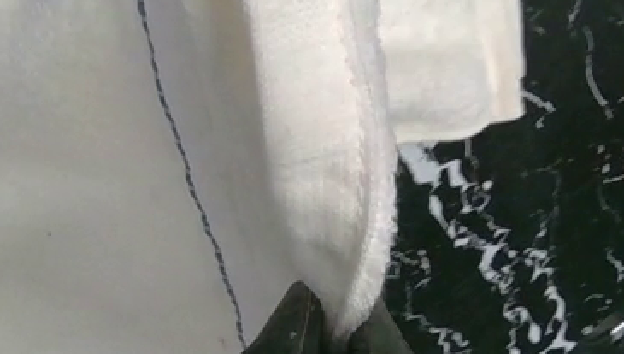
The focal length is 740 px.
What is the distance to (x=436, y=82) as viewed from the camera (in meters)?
0.269

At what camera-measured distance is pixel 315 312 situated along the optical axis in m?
0.116

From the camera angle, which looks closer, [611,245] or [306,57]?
[306,57]

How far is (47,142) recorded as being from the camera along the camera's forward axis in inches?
7.87

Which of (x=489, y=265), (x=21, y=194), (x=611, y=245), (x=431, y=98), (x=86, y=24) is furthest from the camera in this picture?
(x=611, y=245)

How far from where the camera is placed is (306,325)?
109 mm

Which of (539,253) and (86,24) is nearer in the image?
(86,24)

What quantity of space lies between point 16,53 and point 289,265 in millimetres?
100

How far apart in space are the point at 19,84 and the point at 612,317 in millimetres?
352

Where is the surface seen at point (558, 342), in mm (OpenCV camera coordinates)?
(137, 92, 403)

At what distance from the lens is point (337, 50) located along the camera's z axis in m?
0.119

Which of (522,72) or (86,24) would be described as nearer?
(86,24)

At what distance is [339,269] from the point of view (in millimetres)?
122

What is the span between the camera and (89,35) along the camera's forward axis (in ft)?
0.615

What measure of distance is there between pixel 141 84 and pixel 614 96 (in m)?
0.232

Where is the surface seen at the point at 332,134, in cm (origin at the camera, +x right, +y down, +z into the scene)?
(0.4, -0.7, 12.1)

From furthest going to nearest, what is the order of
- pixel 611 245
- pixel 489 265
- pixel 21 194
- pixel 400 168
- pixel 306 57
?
1. pixel 611 245
2. pixel 489 265
3. pixel 400 168
4. pixel 21 194
5. pixel 306 57

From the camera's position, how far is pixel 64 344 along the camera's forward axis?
23.5 cm

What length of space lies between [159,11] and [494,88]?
0.143m

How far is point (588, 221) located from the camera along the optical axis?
36.8 cm

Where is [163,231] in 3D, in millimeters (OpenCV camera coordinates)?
(-41, 15, 209)

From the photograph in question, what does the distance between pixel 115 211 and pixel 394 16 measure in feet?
0.366
